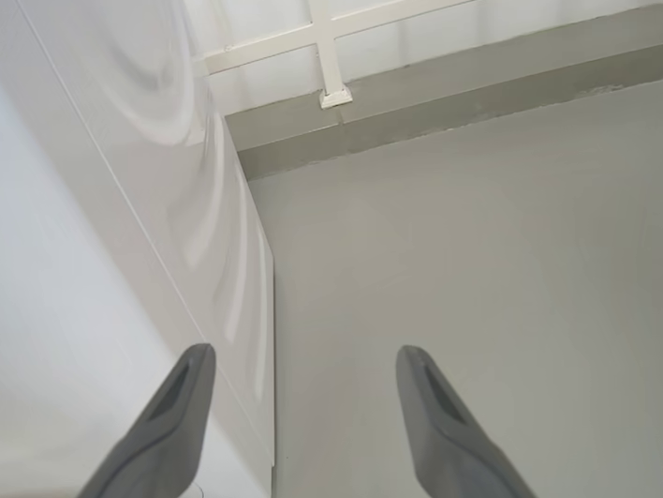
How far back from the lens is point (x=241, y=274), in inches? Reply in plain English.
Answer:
It's roughly 21.2 in from the lens.
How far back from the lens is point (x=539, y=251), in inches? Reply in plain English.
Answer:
It's roughly 28.1 in from the lens.
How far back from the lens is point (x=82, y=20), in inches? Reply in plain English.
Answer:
It's roughly 11.3 in from the lens.
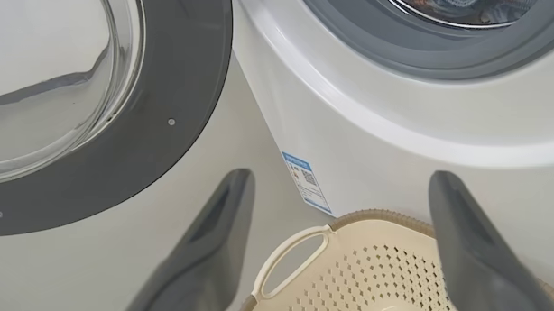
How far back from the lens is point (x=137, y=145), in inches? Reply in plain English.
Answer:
It's roughly 20.5 in from the lens.
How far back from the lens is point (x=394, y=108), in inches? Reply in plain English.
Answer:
It's roughly 17.7 in from the lens.
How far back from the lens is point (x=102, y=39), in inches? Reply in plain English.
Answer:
It's roughly 17.7 in from the lens.
